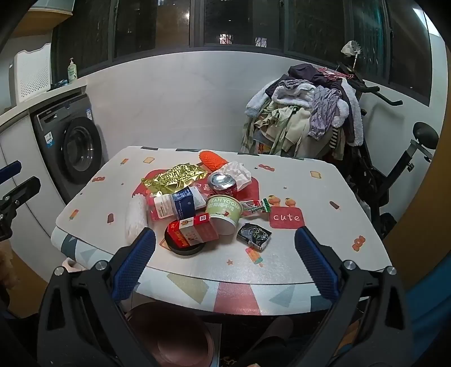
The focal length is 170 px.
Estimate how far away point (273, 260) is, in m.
0.320
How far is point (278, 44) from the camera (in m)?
1.104
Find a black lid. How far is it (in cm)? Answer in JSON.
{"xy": [184, 249], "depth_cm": 32.3}
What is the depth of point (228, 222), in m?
0.333
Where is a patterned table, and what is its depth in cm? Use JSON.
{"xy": [324, 197], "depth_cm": 47.5}
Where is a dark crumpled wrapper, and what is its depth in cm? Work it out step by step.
Position in the image: (254, 235)
Edge pixels: (248, 245), (259, 225)
Size in pixels = sqrt((259 - 248)**2 + (245 - 225)**2) = 23 px
True size ~ 4.9 cm
Depth = focal length * true size / size in pixels = 170 * 4.9 / 23 = 36.2 cm
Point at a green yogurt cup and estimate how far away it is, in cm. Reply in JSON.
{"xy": [223, 213], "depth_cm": 33.7}
